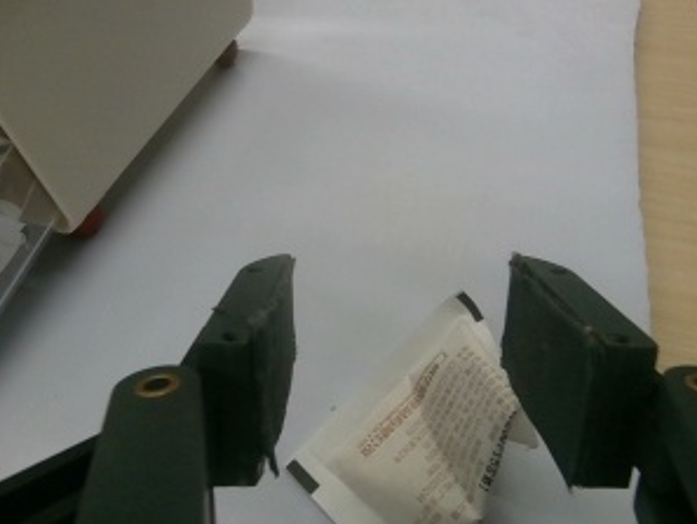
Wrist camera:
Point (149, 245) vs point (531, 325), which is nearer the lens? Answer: point (531, 325)
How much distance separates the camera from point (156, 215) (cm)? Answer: 20.0 cm
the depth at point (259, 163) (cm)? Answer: 21.6 cm
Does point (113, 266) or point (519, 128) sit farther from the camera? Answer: point (519, 128)
